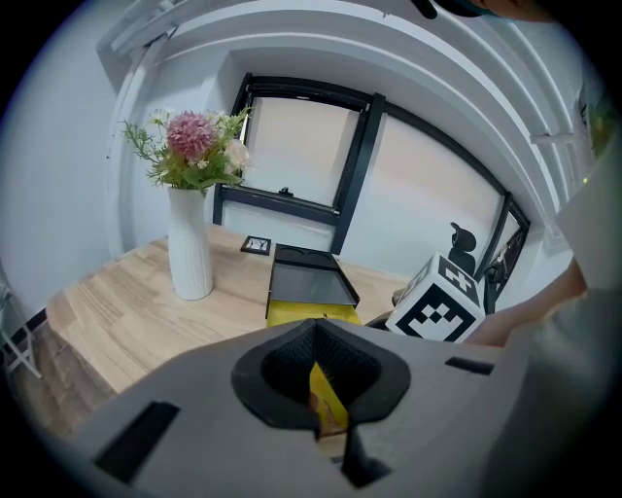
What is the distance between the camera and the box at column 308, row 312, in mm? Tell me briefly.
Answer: Its depth is about 330 millimeters.
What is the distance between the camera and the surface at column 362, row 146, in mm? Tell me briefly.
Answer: Its depth is about 769 millimeters.
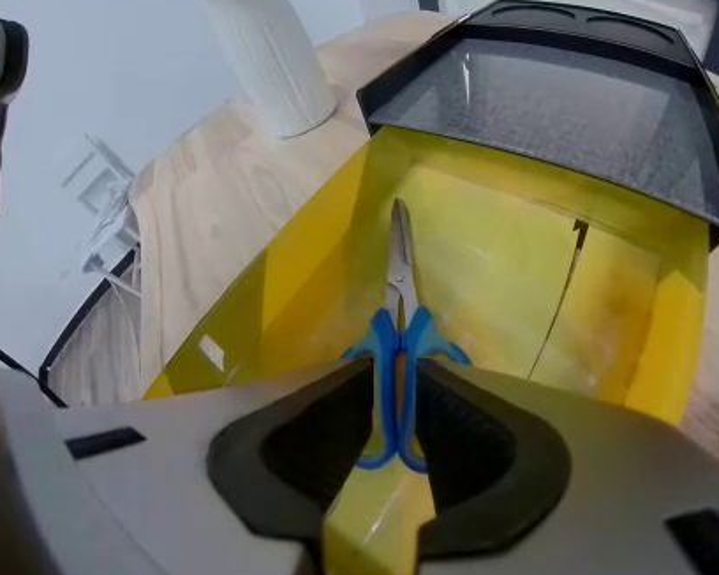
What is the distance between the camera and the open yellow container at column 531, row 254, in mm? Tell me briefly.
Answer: Its depth is about 131 millimeters.
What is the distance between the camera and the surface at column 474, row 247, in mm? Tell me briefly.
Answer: Its depth is about 146 millimeters.
